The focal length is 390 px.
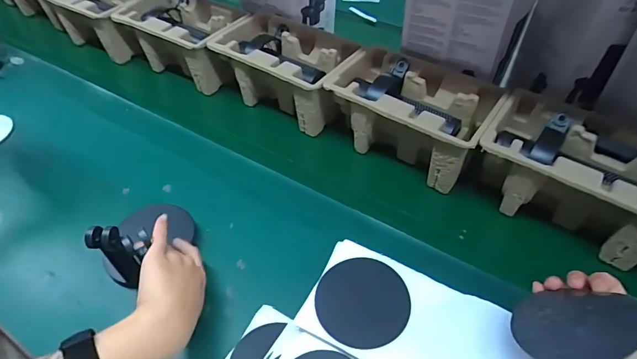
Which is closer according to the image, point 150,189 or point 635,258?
point 635,258

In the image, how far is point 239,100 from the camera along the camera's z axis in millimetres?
716

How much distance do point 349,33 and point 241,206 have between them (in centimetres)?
60.1

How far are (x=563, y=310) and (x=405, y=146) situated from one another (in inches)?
12.36

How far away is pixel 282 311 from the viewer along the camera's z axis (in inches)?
17.29

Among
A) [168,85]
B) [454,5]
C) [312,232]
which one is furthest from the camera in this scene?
[168,85]

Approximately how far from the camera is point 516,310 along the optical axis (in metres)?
0.356

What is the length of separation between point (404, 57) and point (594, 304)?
1.334 feet

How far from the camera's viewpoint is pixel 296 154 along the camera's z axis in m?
0.682

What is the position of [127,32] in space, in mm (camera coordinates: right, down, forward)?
(-354, -273, 733)

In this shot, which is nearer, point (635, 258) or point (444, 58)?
point (635, 258)

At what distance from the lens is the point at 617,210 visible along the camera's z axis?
452mm

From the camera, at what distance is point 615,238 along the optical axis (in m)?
0.467

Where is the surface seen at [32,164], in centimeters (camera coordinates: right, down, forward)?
(-44.7, -2.4, 61.6)

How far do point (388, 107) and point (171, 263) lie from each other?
32.5 centimetres

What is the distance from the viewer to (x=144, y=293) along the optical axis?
1.163 feet

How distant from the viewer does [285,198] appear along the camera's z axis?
539mm

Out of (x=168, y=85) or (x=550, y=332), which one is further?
(x=168, y=85)

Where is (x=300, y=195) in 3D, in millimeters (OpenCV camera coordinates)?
(-25, 22, 541)

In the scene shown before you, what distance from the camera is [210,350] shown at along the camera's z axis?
422 millimetres

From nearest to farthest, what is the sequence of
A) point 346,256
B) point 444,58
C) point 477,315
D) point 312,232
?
point 477,315
point 346,256
point 312,232
point 444,58

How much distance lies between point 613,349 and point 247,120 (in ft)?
1.954

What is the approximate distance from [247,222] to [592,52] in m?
0.527
